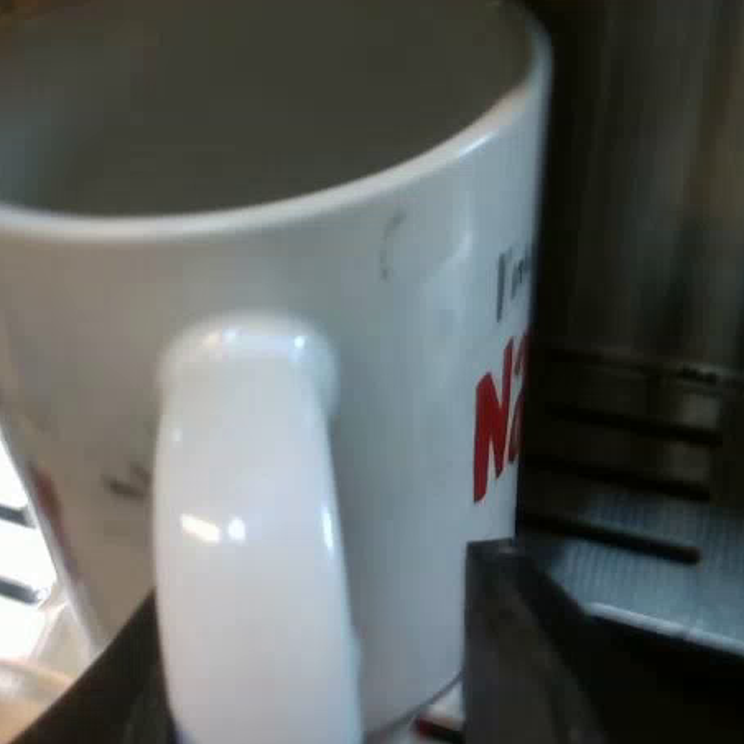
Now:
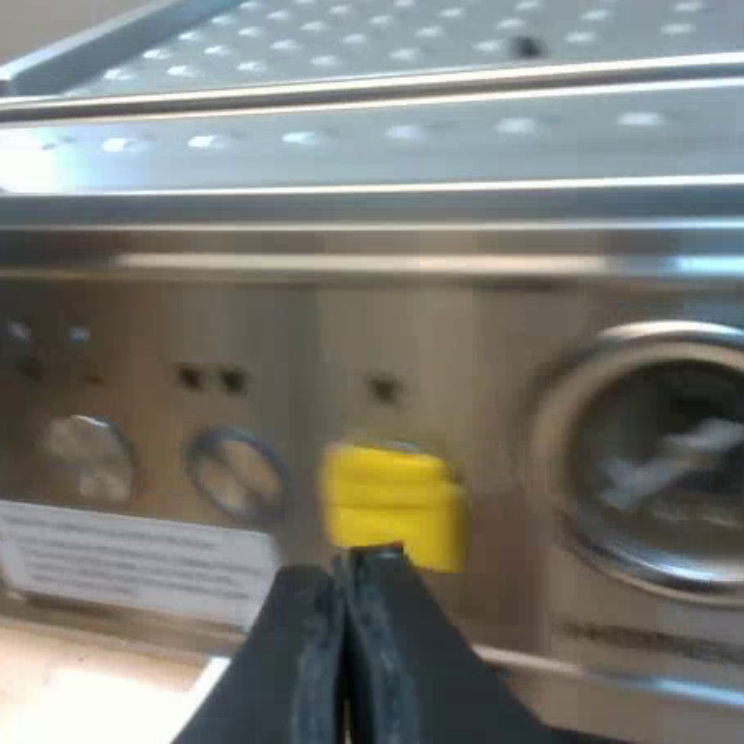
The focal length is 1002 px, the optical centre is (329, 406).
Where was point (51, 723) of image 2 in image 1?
out of view
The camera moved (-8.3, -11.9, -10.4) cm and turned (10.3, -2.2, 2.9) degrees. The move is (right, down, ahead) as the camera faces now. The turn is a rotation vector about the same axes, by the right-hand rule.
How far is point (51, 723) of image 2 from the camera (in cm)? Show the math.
Match in image 1: out of view, so can't triangulate
Depth by eye ≈ 50.2 cm
